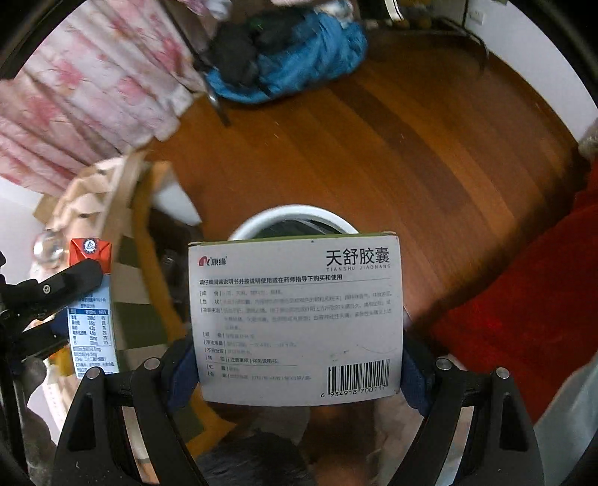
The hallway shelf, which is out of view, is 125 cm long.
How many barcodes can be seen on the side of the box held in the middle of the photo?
There is one barcode on that side of the box.
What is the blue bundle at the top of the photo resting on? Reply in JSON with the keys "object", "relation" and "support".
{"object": "blue bundle", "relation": "on", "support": "wooden floor"}
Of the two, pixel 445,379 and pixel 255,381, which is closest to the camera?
Closer: pixel 445,379
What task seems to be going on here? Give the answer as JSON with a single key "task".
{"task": "holding a white medicine box with a gripper, perhaps to pick it up or move it"}
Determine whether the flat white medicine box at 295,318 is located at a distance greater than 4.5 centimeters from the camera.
yes
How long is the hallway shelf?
125 cm
